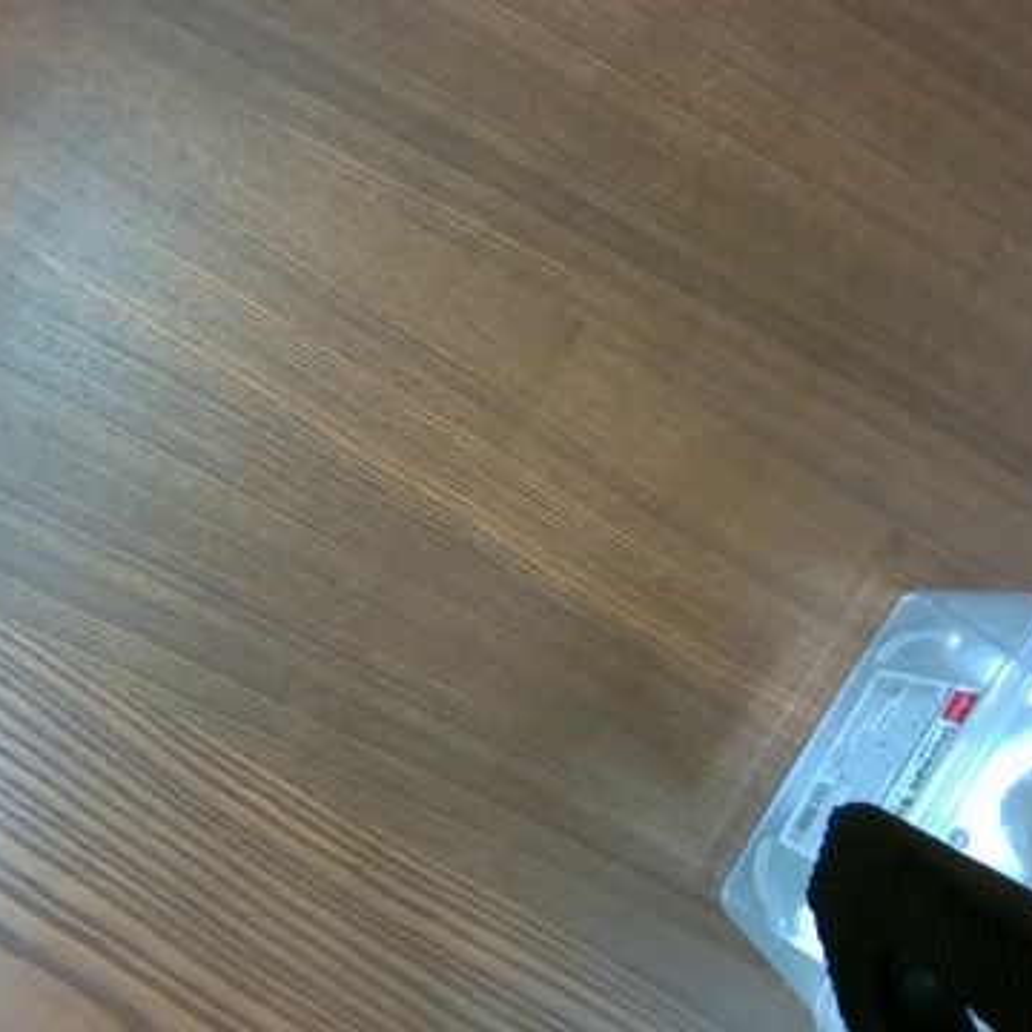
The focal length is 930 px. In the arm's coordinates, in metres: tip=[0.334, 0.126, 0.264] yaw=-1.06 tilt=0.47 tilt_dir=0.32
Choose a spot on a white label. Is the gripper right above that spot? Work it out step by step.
White label: at (913, 712)
Going straight down, the gripper lands at: (311, 604)
Gap right in the image ~ 0.224 m
Gap up in the image ~ -0.035 m
Image right, in the arm's axes = (cos(yaw), sin(yaw)) = (cos(-1.06), sin(-1.06)) = (0.489, -0.872)
Image up, in the arm's axes = (-sin(yaw), cos(yaw)) = (0.872, 0.489)
Move = gap right * image right + gap up * image up = 0.224 * (0.489, -0.872) + (-0.035) * (0.872, 0.489) = (0.079, -0.212) m
New position = tip + move = (0.334, 0.126) + (0.079, -0.212) = (0.413, -0.086) m
Length of the move = sqrt(0.079**2 + (-0.212)**2) = 0.226 m
Lined up (within 0.02 m)? 0.226 >= 0.02, so no
